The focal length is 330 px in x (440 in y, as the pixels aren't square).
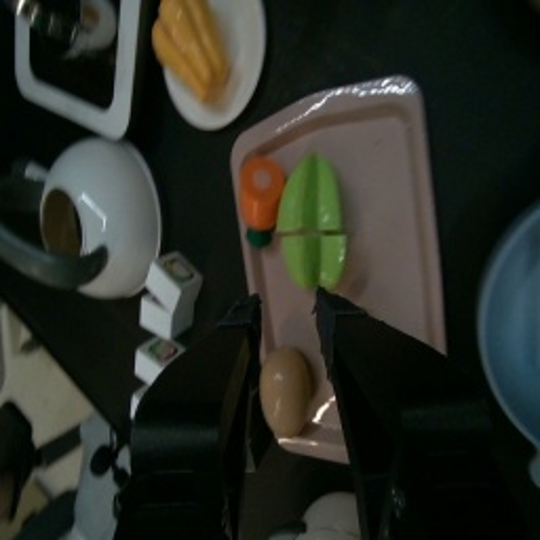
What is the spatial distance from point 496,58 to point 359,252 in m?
0.128

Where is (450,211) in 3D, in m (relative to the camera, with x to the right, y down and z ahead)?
(0.127, -0.031, 0.231)

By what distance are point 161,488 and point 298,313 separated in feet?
0.749

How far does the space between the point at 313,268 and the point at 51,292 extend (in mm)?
407

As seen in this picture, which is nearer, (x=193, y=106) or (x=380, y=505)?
(x=380, y=505)

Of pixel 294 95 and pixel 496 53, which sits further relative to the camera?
pixel 294 95

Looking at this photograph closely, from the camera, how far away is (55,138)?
0.419 metres

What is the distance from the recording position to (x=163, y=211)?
0.342 m

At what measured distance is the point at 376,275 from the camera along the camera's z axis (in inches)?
10.22

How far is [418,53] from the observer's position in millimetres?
226

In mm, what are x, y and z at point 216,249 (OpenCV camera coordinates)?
(-52, -15, 322)

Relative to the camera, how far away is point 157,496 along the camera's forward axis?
6.8 centimetres

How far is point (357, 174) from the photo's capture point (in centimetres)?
25.6

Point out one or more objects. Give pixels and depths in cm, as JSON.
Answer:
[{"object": "white plate", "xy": [237, 81], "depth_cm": 27.9}, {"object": "arched grey handle", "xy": [53, 264], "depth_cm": 25.3}, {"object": "pink tray", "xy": [391, 190], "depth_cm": 24.6}]

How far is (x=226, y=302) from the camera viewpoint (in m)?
0.326

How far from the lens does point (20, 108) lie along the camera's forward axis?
445 millimetres

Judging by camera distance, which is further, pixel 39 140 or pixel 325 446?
pixel 39 140

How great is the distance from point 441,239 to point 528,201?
0.173 feet
